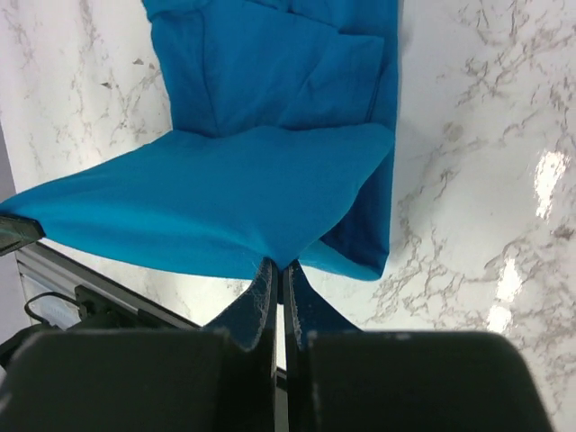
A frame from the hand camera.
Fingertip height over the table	158 mm.
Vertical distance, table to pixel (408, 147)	0 mm.
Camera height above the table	273 mm.
